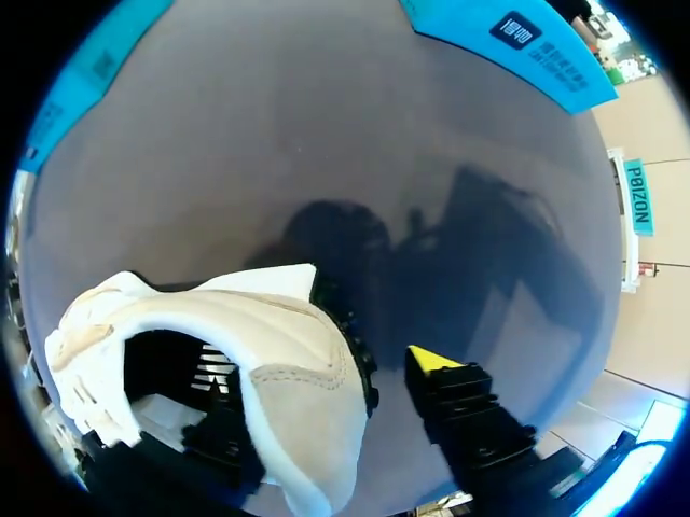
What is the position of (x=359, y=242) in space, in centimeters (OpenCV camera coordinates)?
(0.0, -1.4, 14.7)

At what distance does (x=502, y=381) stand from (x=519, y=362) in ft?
0.095

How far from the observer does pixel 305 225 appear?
13.9 cm

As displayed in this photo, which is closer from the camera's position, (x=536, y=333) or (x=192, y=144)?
(x=192, y=144)

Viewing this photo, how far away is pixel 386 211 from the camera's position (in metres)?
0.149

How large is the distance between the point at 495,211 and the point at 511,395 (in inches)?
8.53

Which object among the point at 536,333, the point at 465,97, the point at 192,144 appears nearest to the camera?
the point at 192,144

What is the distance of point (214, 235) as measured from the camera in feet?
0.416

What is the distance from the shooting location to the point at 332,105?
0.447ft

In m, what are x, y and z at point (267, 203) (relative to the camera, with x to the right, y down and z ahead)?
(-0.059, -0.040, 0.133)

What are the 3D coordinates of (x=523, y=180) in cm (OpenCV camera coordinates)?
(16.8, -8.7, 17.7)

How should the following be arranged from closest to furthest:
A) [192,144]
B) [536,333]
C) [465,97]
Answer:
[192,144] < [465,97] < [536,333]

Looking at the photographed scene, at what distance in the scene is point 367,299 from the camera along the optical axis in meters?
0.150

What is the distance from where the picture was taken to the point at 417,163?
0.498 feet

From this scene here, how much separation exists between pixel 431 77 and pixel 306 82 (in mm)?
116

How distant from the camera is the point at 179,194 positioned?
11.8 cm

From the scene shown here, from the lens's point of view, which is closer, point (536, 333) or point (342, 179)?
point (342, 179)

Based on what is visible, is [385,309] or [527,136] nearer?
[385,309]

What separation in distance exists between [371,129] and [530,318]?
239 mm

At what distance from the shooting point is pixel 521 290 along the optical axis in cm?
18.2

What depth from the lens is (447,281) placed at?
162 mm

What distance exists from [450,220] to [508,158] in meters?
0.107

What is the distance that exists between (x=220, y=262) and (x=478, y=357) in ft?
0.728
